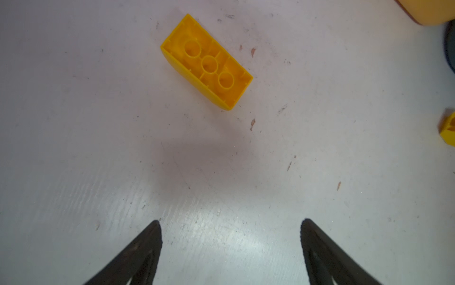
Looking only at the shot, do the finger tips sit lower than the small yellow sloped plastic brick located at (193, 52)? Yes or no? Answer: yes
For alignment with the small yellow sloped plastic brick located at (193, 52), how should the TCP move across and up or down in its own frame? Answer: 25 mm to the left, 89 mm up
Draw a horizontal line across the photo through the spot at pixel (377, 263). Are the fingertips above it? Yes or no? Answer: yes
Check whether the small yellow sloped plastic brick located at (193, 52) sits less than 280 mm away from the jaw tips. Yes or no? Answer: yes
